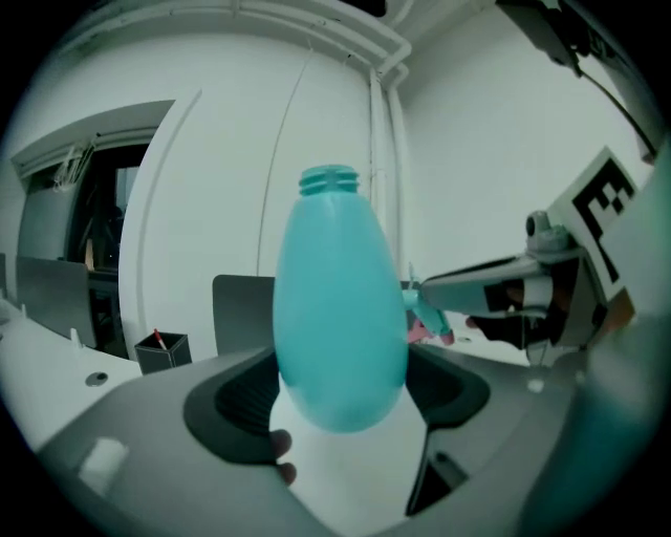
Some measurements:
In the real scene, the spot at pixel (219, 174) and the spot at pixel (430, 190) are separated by 110 centimeters, point to point.
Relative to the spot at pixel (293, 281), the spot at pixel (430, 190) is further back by 78 centimeters.
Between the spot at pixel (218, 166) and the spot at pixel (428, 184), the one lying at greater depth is the spot at pixel (428, 184).
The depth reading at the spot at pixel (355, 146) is 75 centimeters.
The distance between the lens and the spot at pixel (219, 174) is 47 centimeters.
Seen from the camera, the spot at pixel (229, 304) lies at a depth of 30 centimeters.
